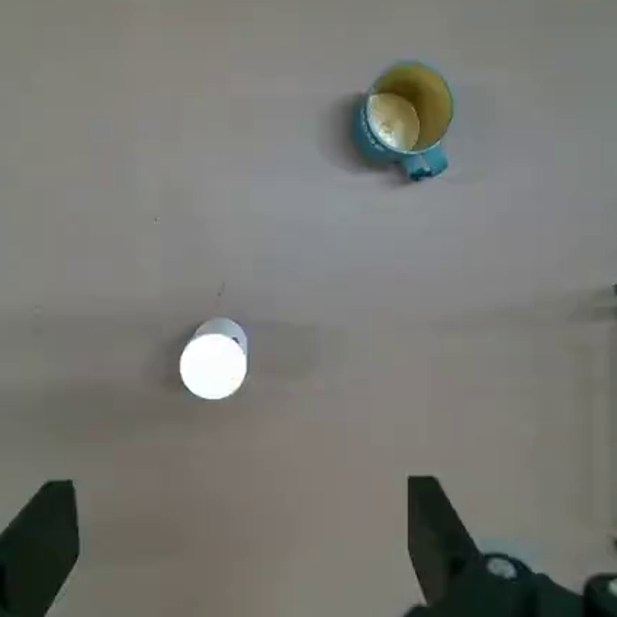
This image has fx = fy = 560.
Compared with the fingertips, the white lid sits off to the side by 4.8 centimetres to the left.
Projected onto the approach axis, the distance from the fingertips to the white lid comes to 33.1 centimetres.
